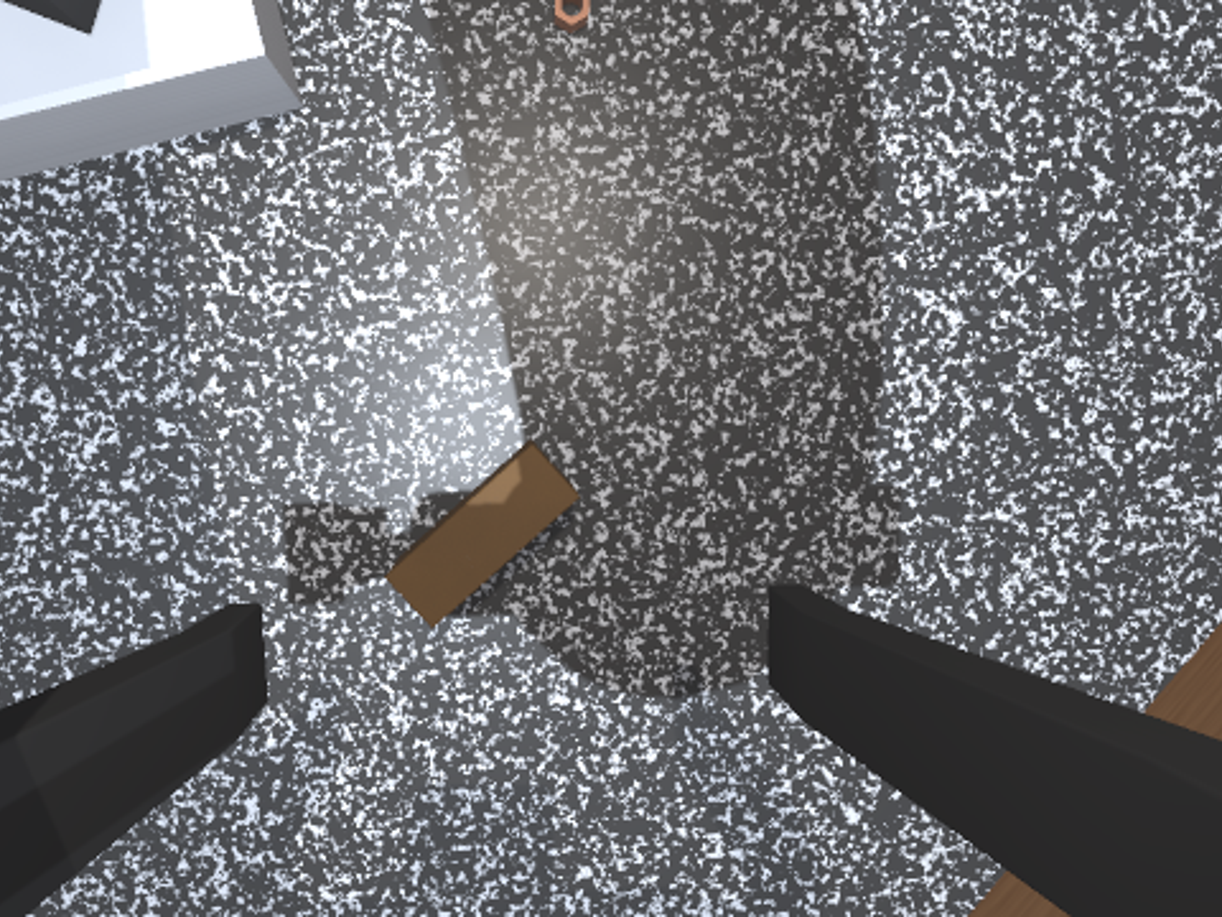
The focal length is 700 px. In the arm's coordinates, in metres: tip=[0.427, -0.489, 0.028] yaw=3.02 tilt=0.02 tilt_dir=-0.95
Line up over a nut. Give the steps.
Nut: at (571, 21)
Where the gripper would land: (518, 547)
Offset right in the image ≈ 0.027 m
Offset up in the image ≈ 0.196 m
Image right, in the arm's axes = (cos(yaw), sin(yaw)) = (cos(3.02), sin(3.02)) = (-0.993, 0.121)
Image up, in the arm's axes = (-sin(yaw), cos(yaw)) = (-0.121, -0.993)
Move = offset right × image right + offset up × image up = 0.027 × (-0.993, 0.121) + 0.196 × (-0.121, -0.993) = (-0.051, -0.191) m
New position = tip + move = (0.427, -0.489) + (-0.051, -0.191) = (0.376, -0.680) m
Distance to move = √((-0.051)² + (-0.191)²) = 0.198 m
Already lined up (within 0.02 m)? 0.198 ≥ 0.02, so no
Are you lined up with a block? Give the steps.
Block: at (482, 533)
Where the gripper would land: (518, 547)
Offset right in the image ≈ -0.013 m
Offset up in the image ≈ 0.005 m
Image right, in the arm's axes = (cos(yaw), sin(yaw)) = (cos(3.02), sin(3.02)) = (-0.993, 0.121)
Image up, in the arm's axes = (-sin(yaw), cos(yaw)) = (-0.121, -0.993)
Move = offset right × image right + offset up × image up = -0.013 × (-0.993, 0.121) + 0.005 × (-0.121, -0.993) = (0.012, -0.007) m
New position = tip + move = (0.427, -0.489) + (0.012, -0.007) = (0.439, -0.496) m
Distance to move = √(0.012² + (-0.007)²) = 0.014 m
Lined up (within 0.02 m)? 0.014 < 0.02, so yes
